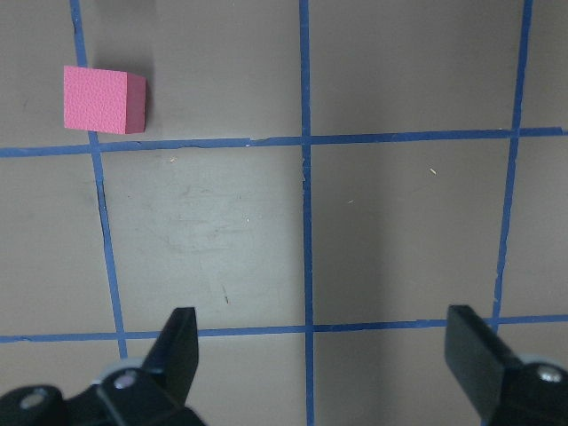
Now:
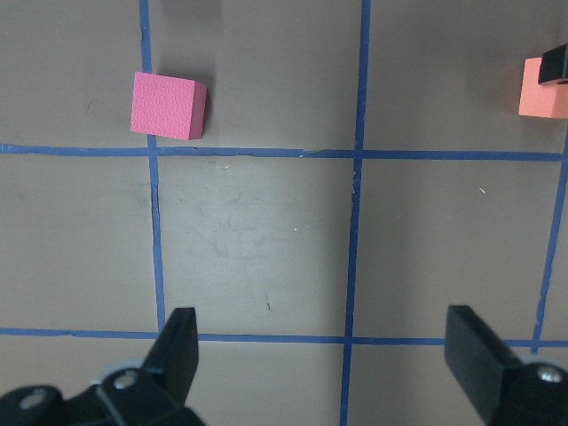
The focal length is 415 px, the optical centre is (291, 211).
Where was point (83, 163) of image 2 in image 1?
[24, 164]
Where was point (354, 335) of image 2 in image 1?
[315, 323]
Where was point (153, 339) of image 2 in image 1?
[111, 339]
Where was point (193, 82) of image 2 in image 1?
[125, 74]
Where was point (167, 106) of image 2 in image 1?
[100, 99]
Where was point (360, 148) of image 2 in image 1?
[308, 134]
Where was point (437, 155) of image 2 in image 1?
[386, 138]
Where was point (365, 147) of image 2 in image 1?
[312, 133]
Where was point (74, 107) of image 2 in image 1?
[9, 106]
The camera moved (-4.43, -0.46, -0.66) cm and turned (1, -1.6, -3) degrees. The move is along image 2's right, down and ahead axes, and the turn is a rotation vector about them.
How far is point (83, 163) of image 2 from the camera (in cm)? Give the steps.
Match in image 1: (24, 164)
Lens distortion: small
Corrected for the turn = (24, 164) rotated by (-1, 1.6, 3) degrees = (43, 159)
Disparity in x = 43 − 83 = -40 px
Pixels from centre = 43 − 291 = -248 px
Depth = (focal length × move right − pixels from centre × move ahead) ÷ disparity = (415 × (-4.43) − (-248) × (-0.66)) ÷ (-40) = (-1838.45 − 163.68) ÷ (-40) = -2002.13 ÷ (-40) = 50.1 cm
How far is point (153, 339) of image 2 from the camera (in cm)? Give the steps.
Match in image 1: (111, 339)
Lens distortion: small
Corrected for the turn = (111, 339) rotated by (-1, 1.6, 3) degrees = (117, 336)
Disparity in x = 117 − 153 = -36 px
Pixels from centre = 117 − 291 = -174 px
Depth = (focal length × move right − pixels from centre × move ahead) ÷ disparity = (415 × (-4.43) − (-174) × (-0.66)) ÷ (-36) = (-1838.45 − 114.84) ÷ (-36) = -1953.29 ÷ (-36) = 54.3 cm
